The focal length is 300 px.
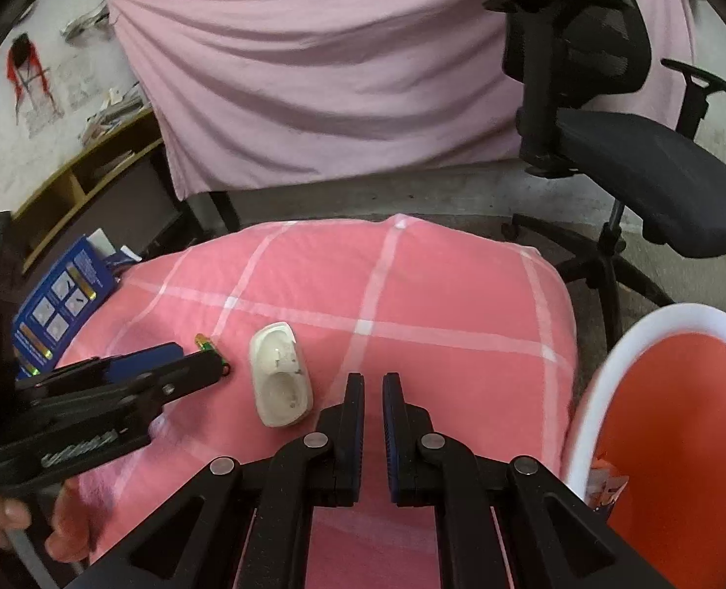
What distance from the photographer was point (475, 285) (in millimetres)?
175

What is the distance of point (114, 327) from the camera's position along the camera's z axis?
220 mm

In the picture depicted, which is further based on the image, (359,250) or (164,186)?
(164,186)

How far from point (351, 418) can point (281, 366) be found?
2.87 inches

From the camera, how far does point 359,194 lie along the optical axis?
1088 mm

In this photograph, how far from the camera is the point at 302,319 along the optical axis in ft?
0.60

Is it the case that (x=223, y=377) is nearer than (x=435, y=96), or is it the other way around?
(x=223, y=377)

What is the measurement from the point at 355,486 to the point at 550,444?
0.10m

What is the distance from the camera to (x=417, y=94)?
26.96 inches

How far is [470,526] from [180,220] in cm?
163.0

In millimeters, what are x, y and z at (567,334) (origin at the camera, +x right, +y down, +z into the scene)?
(127, 24, 155)

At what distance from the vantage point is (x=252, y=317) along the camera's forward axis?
0.19 m

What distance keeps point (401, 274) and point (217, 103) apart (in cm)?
101.6

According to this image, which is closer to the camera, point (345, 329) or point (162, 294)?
point (345, 329)

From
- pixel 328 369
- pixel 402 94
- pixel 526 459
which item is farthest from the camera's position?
pixel 402 94

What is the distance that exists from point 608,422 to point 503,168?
0.93 meters

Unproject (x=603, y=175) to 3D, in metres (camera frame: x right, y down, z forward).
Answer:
(0.290, -0.148, 0.259)

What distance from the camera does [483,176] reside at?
0.89m

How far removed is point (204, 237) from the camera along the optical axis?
140.7 centimetres

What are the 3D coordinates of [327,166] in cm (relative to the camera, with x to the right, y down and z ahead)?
(-11.5, -41.3, 91.1)

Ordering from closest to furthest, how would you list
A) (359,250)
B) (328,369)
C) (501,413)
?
(501,413) → (328,369) → (359,250)

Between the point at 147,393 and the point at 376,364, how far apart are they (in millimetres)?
112

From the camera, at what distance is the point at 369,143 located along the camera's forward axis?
825mm
